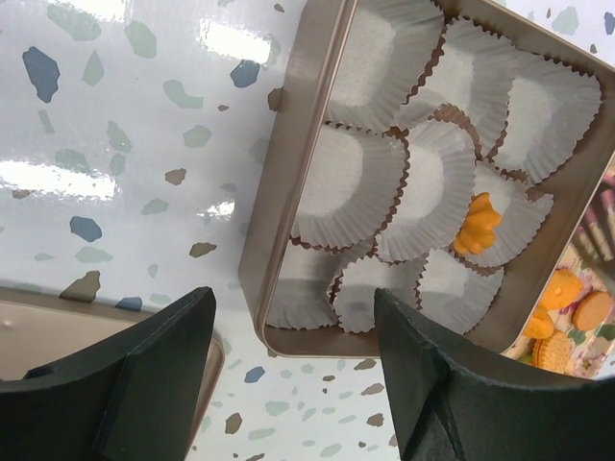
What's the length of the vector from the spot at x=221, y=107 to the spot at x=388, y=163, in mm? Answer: 99 mm
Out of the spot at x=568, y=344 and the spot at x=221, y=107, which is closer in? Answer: the spot at x=221, y=107
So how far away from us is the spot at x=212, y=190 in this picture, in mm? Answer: 206 mm
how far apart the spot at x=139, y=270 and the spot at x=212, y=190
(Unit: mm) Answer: 61 mm
